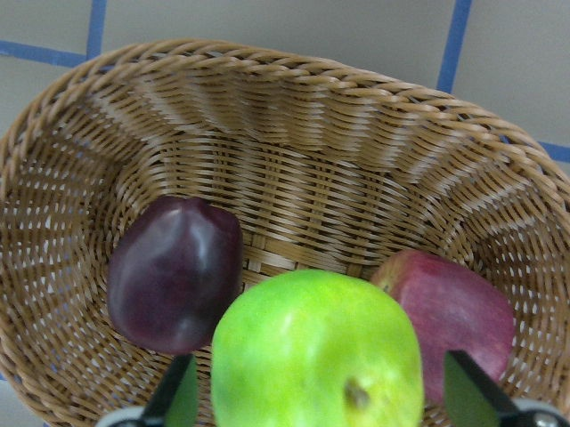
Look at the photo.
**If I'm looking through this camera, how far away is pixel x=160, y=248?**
0.221 metres

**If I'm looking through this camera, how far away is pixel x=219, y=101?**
0.247 metres

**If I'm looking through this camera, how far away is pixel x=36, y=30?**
0.282 metres

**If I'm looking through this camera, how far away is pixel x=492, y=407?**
0.110 metres

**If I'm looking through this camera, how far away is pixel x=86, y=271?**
0.284 metres

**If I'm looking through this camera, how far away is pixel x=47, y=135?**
0.228 metres

